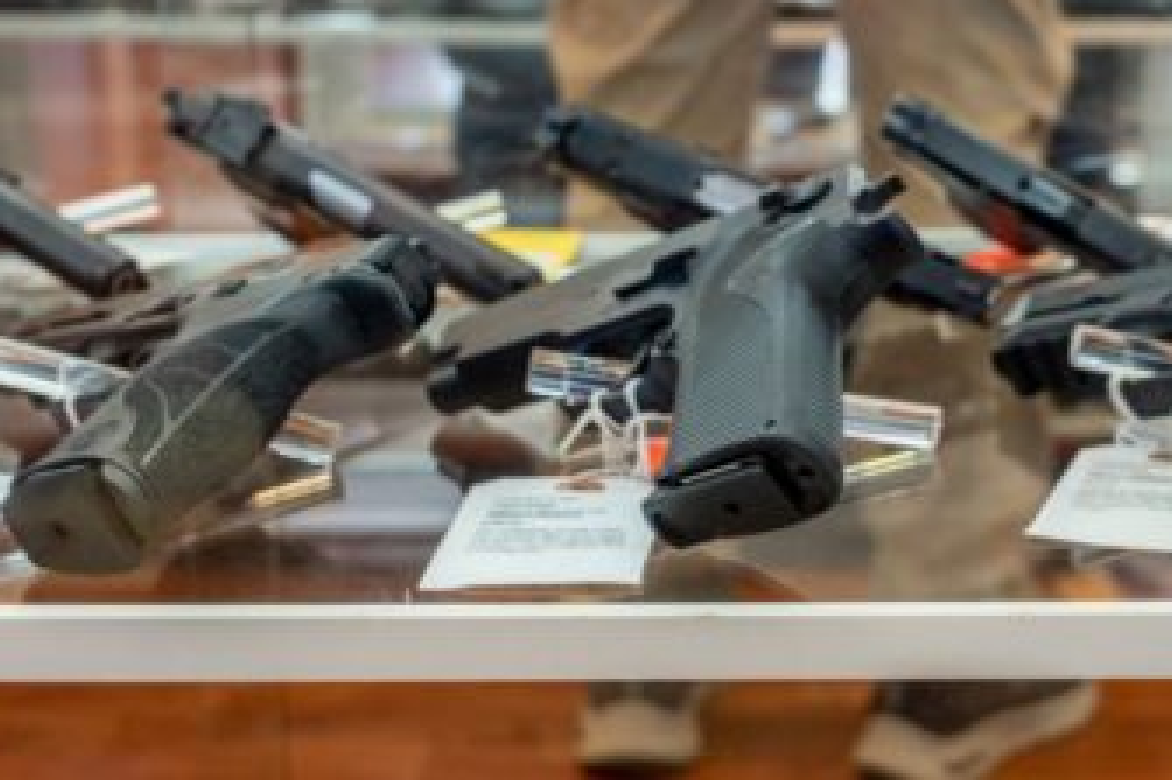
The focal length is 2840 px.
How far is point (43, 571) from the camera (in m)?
0.71
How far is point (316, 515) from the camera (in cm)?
76.5
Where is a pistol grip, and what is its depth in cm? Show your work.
Pixel: (197, 421)
Endpoints: (19, 543), (421, 260)
Size in pixels = sqrt((421 - 19)**2 + (543 - 260)**2) = 492 px
True size ~ 12.3 cm
Depth = focal length * true size / size in pixels = 2840 * 12.3 / 492 = 71.0 cm
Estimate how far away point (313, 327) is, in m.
0.75
